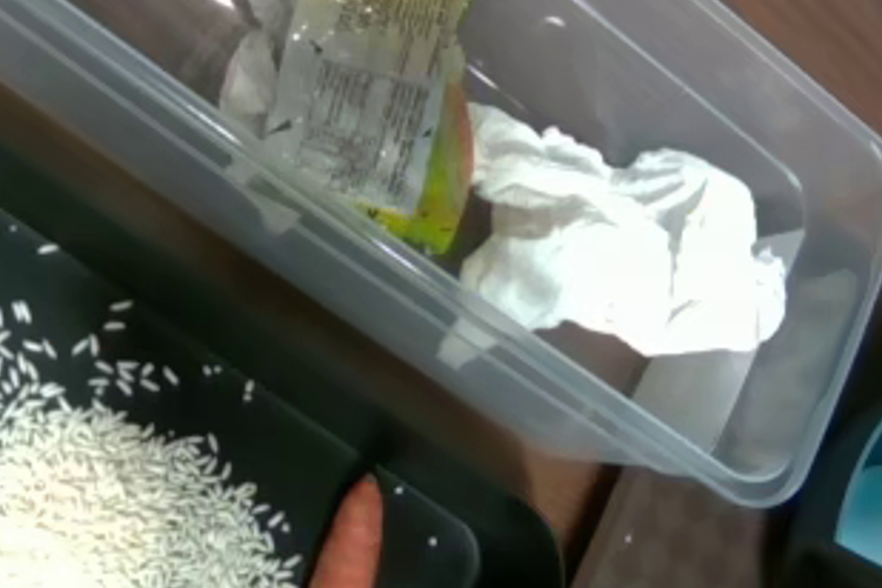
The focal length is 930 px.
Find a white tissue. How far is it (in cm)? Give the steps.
Pixel: (617, 252)
Edges: (494, 213), (783, 281)
Apparent span = sqrt((783 - 494)**2 + (281 - 213)**2) = 297 px
True span ~ 9.8 cm
Distance from the camera = focal length * true span / apparent span = 930 * 9.8 / 297 = 30.7 cm
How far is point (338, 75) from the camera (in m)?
0.274
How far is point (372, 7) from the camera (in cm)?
27.3
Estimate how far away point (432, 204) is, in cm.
29.2
